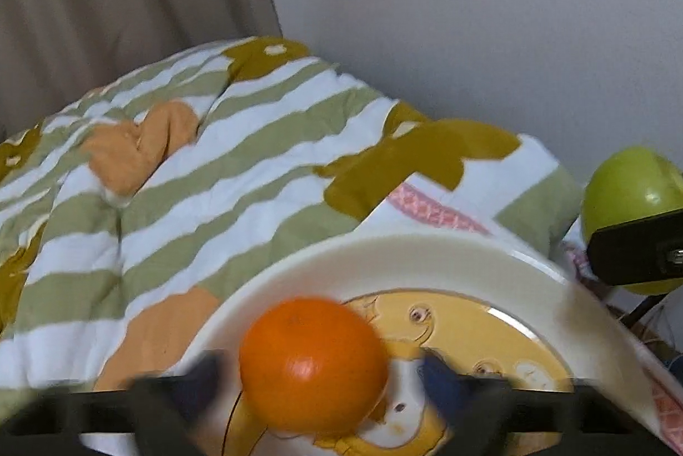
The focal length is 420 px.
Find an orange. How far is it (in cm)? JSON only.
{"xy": [314, 365], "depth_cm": 13.4}
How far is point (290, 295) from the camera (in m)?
0.188
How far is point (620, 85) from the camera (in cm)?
42.8
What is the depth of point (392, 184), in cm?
40.9
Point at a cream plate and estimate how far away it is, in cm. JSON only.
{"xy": [433, 248], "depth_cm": 19.1}
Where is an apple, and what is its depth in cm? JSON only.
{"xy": [633, 193], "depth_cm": 10.2}
